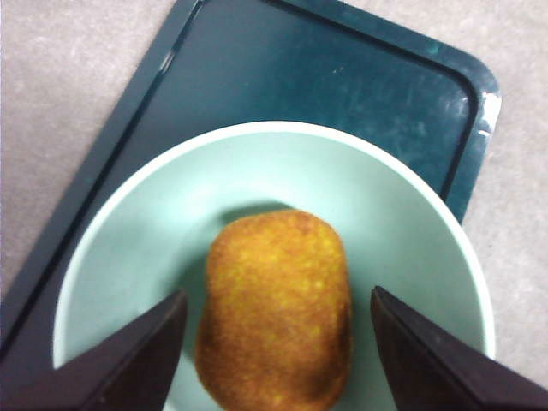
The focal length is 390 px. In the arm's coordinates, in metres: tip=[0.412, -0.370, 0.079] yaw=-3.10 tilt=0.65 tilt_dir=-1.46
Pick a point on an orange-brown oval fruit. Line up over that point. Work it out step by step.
Orange-brown oval fruit: at (276, 309)
Spot straight below the gripper: (283, 299)
Error right in the image ≈ -0.002 m
Error up in the image ≈ -0.003 m
Image right, in the arm's axes = (cos(yaw), sin(yaw)) = (cos(-3.10), sin(-3.10)) = (-0.999, -0.042)
Image up, in the arm's axes = (-sin(yaw), cos(yaw)) = (0.042, -0.999)
Move = error right × image right + error up × image up = -0.002 × (-0.999, -0.042) + (-0.003) × (0.042, -0.999) = (0.002, 0.003) m
Goal = tip + move = (0.412, -0.370) + (0.002, 0.003) = (0.414, -0.367) m
Length of the move = √(0.002² + 0.003²) = 0.004 m
Lined up to begin with (within 0.02 m)? 0.004 < 0.02, so yes
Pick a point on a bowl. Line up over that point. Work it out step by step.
Bowl: at (412, 240)
Spot straight below the gripper: (283, 299)
Error right in the image ≈ 0.043 m
Error up in the image ≈ 0.019 m
Image right, in the arm's axes = (cos(yaw), sin(yaw)) = (cos(-3.10), sin(-3.10)) = (-0.999, -0.042)
Image up, in the arm's axes = (-sin(yaw), cos(yaw)) = (0.042, -0.999)
Move = error right × image right + error up × image up = 0.043 × (-0.999, -0.042) + 0.019 × (0.042, -0.999) = (-0.042, -0.021) m
Goal = tip + move = (0.412, -0.370) + (-0.042, -0.021) = (0.370, -0.391) m
Length of the move = √((-0.042)² + (-0.021)²) = 0.047 m
Lined up to begin with (within 0.02 m)? 0.047 ≥ 0.02, so no
